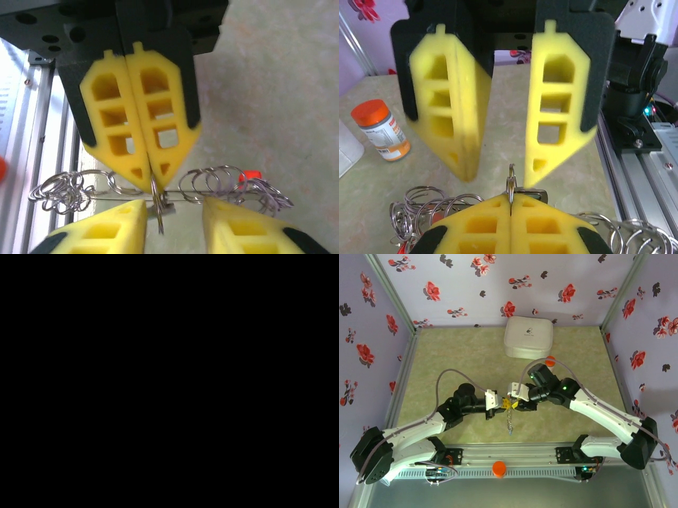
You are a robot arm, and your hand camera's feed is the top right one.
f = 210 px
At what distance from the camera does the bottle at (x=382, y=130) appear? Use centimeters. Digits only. 34.3
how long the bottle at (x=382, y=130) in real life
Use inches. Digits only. 4.5
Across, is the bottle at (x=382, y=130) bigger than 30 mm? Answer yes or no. Yes.
